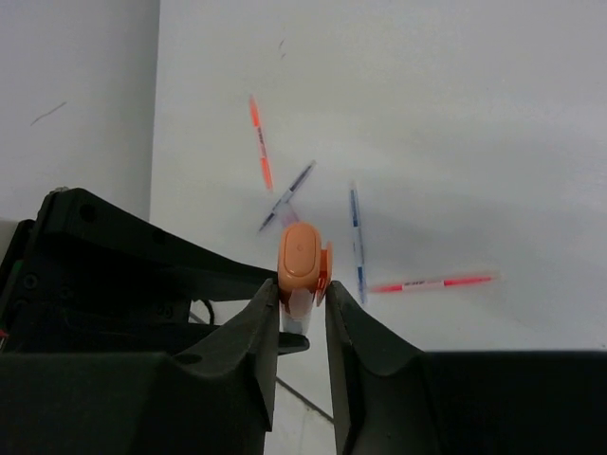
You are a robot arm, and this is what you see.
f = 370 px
1. Estimate the distance from the camera to the orange cap at <302, 255>. Give it in cm.
The orange cap at <302, 255> sits about 12.6 cm away.
